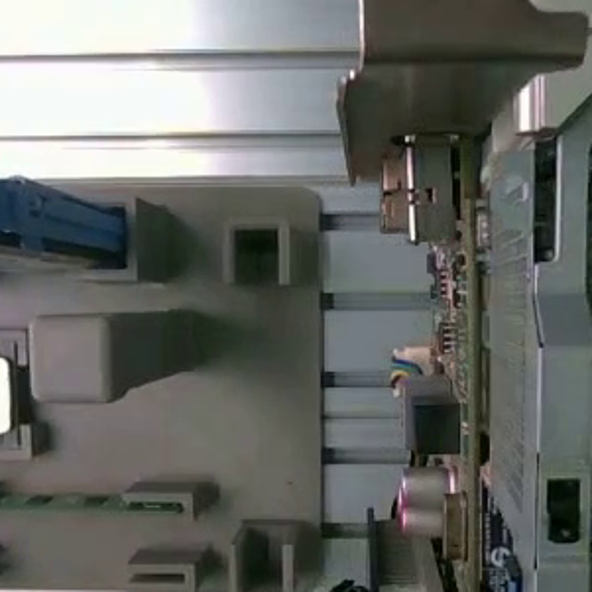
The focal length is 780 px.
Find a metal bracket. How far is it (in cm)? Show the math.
Location: (439, 38)
Endpoints: (360, 40), (587, 40)
Size in pixels = 587 - 360 = 227 px
Real size ≈ 2.7 cm
Distance from the camera = focal length × real size / size in pixels = 780 × 2.7 / 227 = 9.3 cm
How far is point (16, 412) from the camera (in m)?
0.38
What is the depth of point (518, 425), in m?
0.26
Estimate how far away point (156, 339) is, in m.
0.32
